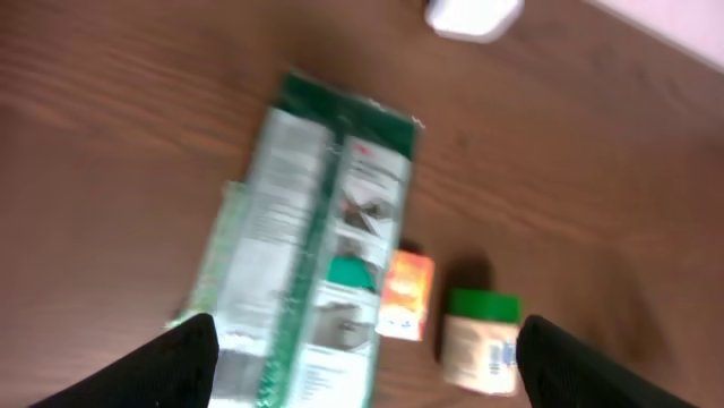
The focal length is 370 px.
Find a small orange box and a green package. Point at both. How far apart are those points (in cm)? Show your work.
Small orange box: at (406, 297), depth ≈ 32.8 cm
Green package: at (327, 227), depth ≈ 30.1 cm
Gap across the image ≈ 9.4 cm
Depth gap = 32.8 - 30.1 = 2.7 cm
Total distance = √(gap across the image² + depth gap²) = √(9.4² + 2.7²) = 9.8 cm
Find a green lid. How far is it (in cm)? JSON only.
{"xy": [485, 305], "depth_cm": 31.9}
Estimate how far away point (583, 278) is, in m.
0.45
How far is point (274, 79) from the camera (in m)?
0.34
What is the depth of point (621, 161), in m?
0.50
